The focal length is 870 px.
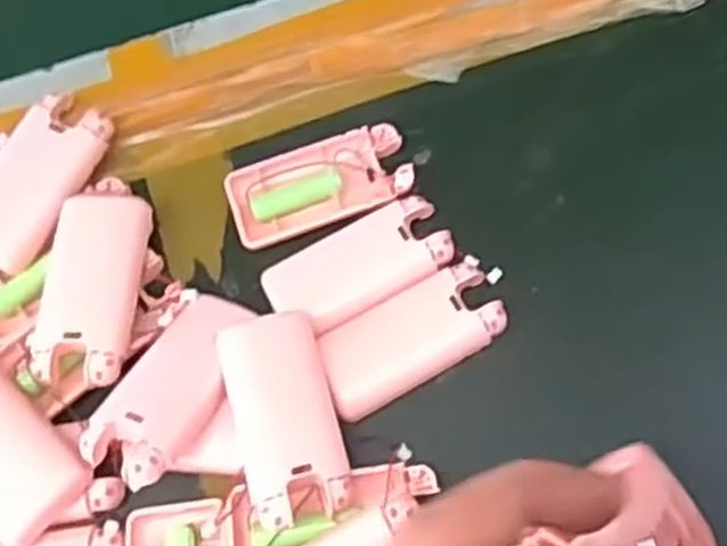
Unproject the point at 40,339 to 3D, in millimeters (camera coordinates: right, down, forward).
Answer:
(-150, 30, 427)

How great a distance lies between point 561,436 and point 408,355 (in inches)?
3.21

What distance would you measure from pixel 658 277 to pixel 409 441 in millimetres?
149

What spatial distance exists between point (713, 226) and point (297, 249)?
0.217 m

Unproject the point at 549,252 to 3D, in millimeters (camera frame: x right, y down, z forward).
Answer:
(97, -11, 442)

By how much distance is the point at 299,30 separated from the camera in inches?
19.10

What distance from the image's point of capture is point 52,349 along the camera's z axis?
42.3 cm

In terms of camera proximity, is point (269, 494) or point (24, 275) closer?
point (269, 494)

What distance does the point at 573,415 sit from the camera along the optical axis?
414mm

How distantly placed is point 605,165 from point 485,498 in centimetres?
30.5

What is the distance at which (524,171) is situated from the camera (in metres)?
0.462

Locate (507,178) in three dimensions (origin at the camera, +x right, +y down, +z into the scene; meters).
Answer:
(0.079, -0.052, 0.463)

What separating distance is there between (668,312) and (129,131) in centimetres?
29.9

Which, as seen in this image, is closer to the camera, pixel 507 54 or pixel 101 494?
pixel 101 494

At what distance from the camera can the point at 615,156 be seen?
0.454 metres

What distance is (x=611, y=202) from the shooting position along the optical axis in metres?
0.446

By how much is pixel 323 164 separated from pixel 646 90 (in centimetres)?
18.3

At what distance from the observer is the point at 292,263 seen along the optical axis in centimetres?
45.0

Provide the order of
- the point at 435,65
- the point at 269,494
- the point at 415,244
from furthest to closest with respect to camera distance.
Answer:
the point at 435,65, the point at 415,244, the point at 269,494

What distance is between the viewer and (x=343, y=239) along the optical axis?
44.9 cm

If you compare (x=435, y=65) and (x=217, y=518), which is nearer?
(x=217, y=518)

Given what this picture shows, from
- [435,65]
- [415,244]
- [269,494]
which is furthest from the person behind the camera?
[435,65]

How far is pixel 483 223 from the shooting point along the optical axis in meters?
0.454
